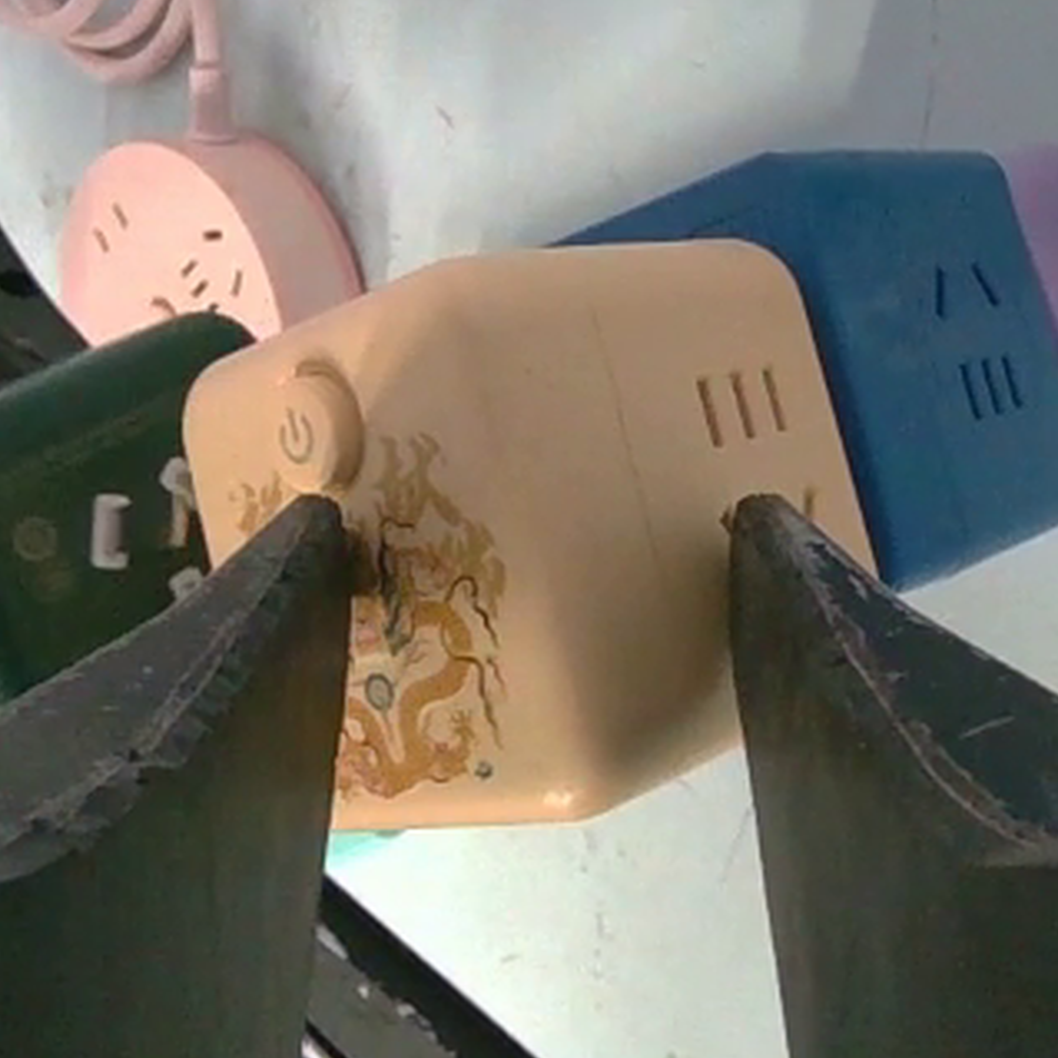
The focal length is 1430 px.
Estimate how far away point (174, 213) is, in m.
0.368
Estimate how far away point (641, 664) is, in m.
0.140
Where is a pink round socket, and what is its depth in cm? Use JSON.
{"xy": [207, 233], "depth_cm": 36.2}
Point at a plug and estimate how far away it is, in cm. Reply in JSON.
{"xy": [538, 409], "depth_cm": 14.1}
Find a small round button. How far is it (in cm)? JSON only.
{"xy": [313, 436], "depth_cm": 14.9}
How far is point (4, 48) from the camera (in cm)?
46.0
